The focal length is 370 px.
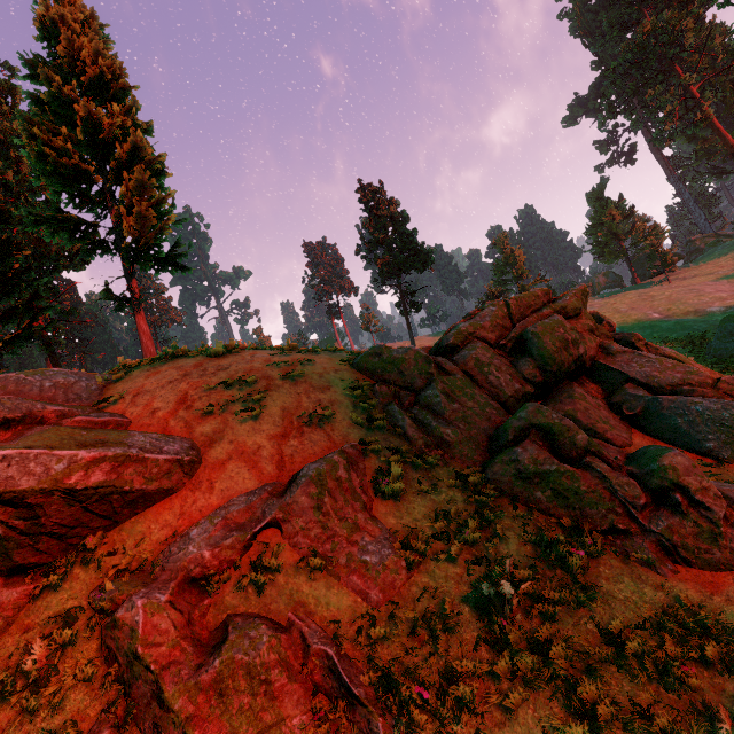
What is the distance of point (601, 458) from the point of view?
7.20 metres

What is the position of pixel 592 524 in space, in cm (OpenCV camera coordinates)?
(406, 284, 662)

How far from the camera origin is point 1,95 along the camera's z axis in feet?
111

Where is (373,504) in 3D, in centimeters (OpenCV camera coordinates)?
(11, 249, 666)

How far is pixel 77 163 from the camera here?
12750mm

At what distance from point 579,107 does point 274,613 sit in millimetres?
96419

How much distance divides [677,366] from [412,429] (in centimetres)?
856

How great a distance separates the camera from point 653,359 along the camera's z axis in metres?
11.2

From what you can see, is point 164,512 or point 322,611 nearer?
point 322,611

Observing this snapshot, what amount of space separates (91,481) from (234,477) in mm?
2099

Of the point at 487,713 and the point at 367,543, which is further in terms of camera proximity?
the point at 367,543

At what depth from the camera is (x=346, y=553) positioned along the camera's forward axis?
5770mm

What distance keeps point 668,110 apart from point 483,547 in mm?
64331

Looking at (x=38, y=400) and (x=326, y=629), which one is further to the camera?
(x=38, y=400)

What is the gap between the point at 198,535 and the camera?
5668mm

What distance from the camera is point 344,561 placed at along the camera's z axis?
571 cm

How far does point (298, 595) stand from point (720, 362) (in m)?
25.3

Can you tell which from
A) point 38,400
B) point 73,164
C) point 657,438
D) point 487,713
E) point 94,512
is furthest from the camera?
point 73,164

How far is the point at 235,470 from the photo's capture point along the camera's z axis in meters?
6.73

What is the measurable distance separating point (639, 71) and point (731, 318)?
46.8 m

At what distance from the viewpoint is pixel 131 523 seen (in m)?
5.99

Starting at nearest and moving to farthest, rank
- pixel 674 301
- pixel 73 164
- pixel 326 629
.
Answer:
1. pixel 326 629
2. pixel 73 164
3. pixel 674 301

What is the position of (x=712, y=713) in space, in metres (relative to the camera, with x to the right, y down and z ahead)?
(4.17, 4.18, 4.42)
